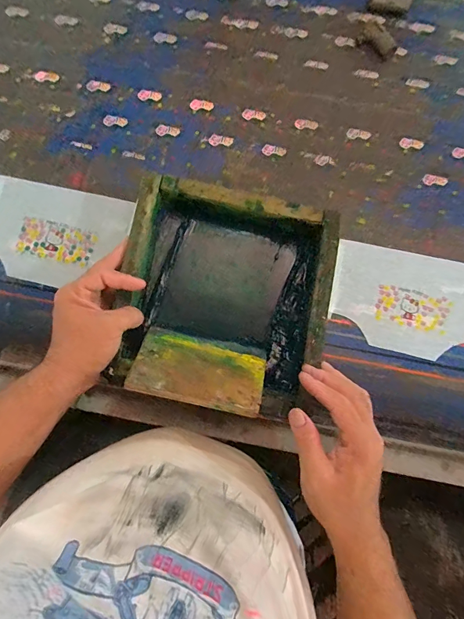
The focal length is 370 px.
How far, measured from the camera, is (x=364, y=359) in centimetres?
48.1

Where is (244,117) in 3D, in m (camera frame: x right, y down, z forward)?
(0.017, -0.278, 0.540)

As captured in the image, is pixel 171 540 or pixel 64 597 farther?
pixel 171 540

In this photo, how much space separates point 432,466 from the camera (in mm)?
465

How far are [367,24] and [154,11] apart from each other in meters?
0.33

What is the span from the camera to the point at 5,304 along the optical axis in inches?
19.06

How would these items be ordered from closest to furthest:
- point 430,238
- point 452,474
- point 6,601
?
1. point 6,601
2. point 452,474
3. point 430,238

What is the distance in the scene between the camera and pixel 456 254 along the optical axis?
50.4 cm

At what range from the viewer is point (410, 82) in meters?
0.56

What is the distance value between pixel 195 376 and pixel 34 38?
572mm

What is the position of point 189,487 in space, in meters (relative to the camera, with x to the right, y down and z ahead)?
(-0.037, 0.155, 0.326)

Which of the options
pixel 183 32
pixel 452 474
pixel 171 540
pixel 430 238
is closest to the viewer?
pixel 171 540

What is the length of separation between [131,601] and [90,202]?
17.41 inches

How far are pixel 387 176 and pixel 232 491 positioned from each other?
455 millimetres

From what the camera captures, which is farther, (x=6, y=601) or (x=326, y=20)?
(x=326, y=20)

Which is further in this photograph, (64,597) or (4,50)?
(4,50)

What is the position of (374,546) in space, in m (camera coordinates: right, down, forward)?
(0.126, 0.210, 0.332)

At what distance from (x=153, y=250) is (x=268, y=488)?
0.32 meters

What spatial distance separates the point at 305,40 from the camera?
57.2 centimetres

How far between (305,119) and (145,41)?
0.892ft

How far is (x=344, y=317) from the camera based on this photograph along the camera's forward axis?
0.49 m

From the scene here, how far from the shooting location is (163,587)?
0.858 feet

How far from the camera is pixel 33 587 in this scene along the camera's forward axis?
0.773ft
